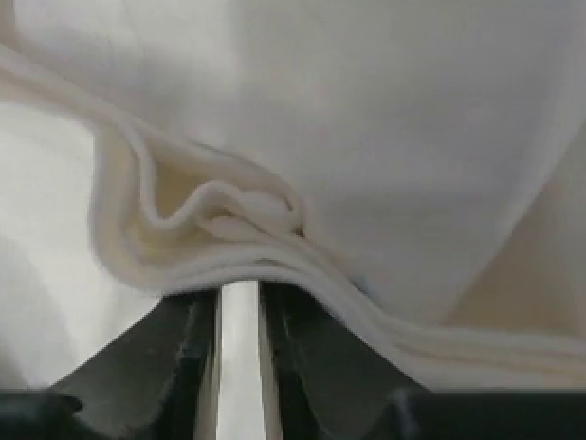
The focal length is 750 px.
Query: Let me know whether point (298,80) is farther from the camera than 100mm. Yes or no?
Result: yes
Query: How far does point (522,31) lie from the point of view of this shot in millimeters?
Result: approximately 112mm
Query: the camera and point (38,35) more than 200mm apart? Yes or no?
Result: no
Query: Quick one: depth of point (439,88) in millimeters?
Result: approximately 124mm
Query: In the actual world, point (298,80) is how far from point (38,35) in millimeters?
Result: approximately 64mm
